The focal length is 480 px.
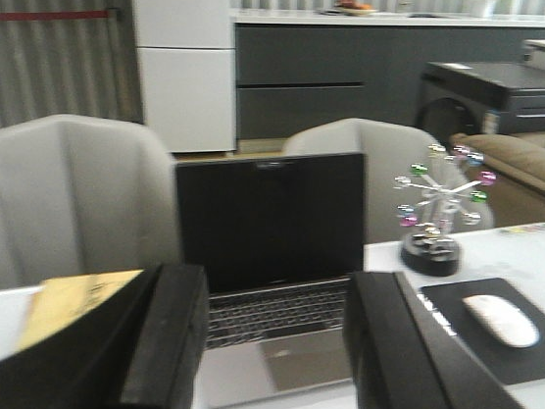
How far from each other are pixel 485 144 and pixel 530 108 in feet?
1.201

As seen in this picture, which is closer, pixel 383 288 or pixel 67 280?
pixel 383 288

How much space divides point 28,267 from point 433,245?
0.782 metres

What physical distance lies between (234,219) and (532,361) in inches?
17.72

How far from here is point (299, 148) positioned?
3.403 ft

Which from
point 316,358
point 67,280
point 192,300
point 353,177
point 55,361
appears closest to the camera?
point 55,361

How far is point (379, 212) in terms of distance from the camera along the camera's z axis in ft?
3.588

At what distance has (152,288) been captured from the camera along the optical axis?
0.340 feet

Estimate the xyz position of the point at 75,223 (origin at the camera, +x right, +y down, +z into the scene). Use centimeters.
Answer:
(-40.8, 3.8, 101.6)

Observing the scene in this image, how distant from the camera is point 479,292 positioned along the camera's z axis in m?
0.781

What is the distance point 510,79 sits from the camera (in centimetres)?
202.3

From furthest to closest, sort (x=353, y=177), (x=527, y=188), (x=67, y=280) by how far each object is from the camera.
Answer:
(x=527, y=188)
(x=353, y=177)
(x=67, y=280)

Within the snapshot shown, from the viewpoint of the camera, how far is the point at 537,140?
186.8 cm

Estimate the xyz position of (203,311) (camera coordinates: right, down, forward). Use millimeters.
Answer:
(-15, 24, 109)

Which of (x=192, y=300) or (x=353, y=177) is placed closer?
(x=192, y=300)

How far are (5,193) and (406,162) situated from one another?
82.9cm

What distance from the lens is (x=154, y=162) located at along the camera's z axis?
1001 mm

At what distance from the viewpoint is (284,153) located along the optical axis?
103.1 centimetres

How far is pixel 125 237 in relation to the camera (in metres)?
1.040

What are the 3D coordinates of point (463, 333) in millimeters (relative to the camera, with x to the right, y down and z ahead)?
(271, 184, 689)

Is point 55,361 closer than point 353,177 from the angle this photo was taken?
Yes

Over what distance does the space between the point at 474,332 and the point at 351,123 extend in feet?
1.858

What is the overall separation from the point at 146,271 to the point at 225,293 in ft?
2.121
